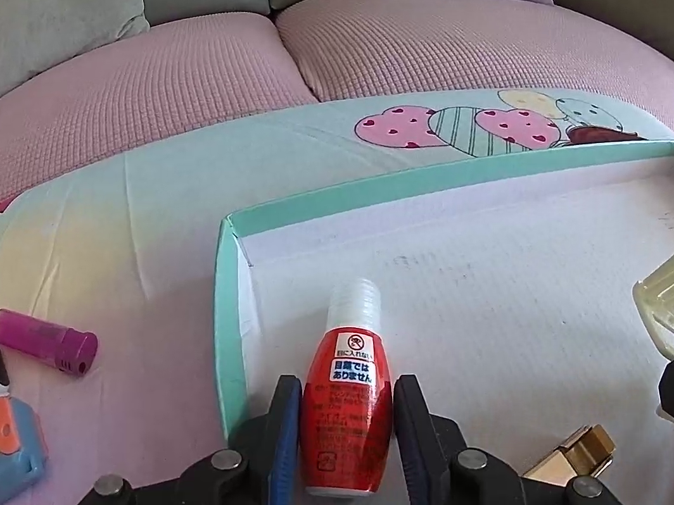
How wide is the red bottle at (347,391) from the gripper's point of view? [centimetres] 2.6
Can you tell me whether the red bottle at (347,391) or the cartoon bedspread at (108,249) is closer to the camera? red bottle
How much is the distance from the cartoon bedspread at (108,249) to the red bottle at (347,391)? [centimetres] 15.4
